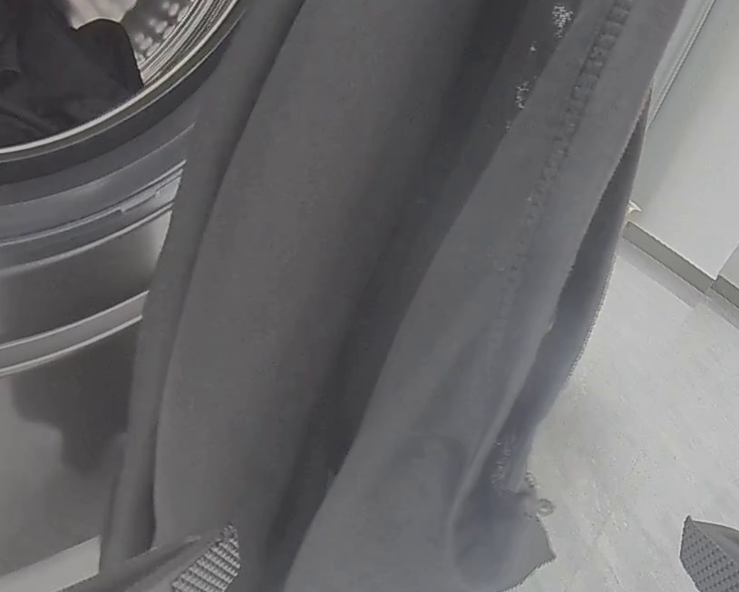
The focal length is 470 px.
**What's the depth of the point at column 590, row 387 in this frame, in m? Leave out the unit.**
0.860

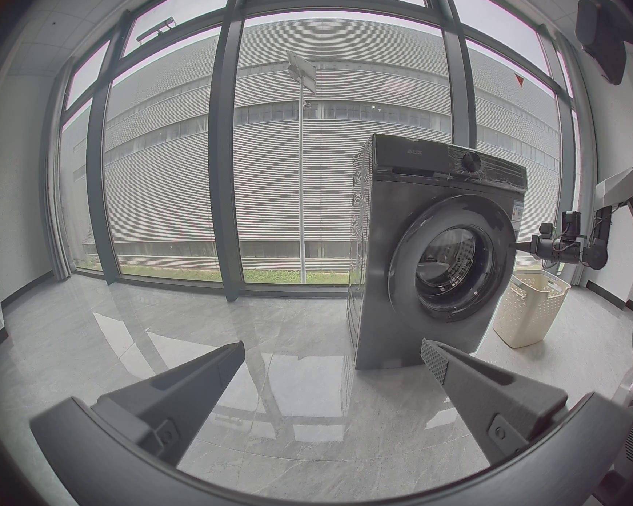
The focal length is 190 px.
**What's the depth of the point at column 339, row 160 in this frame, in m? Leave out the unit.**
1.014

